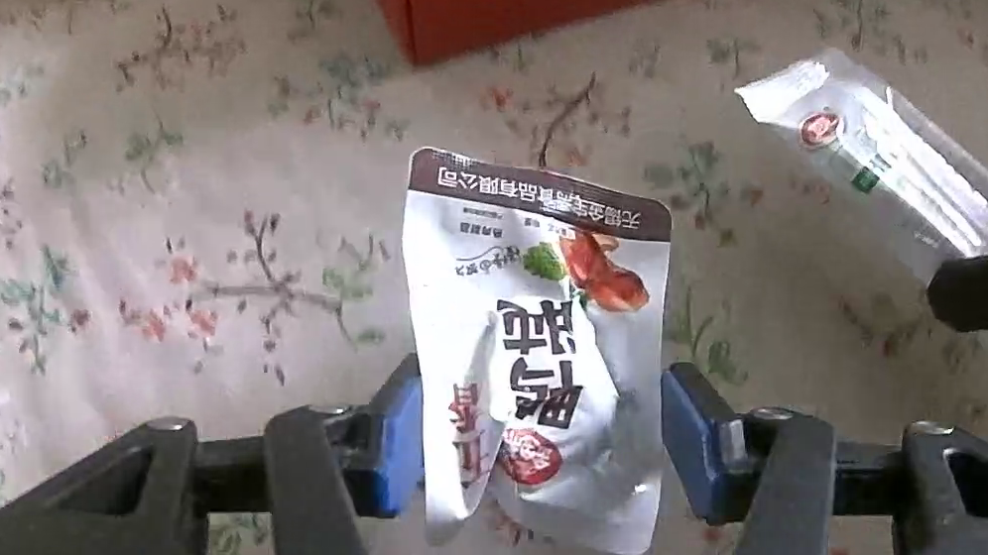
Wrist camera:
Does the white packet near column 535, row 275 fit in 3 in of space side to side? Yes
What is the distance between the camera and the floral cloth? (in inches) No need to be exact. Roughly 9 in.
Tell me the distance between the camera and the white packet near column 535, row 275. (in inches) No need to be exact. 6 in from the camera.
